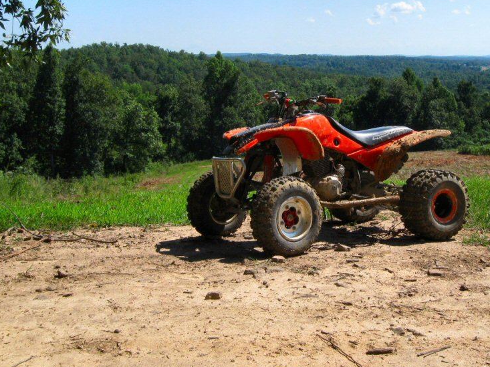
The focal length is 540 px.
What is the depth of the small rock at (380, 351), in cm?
363.9
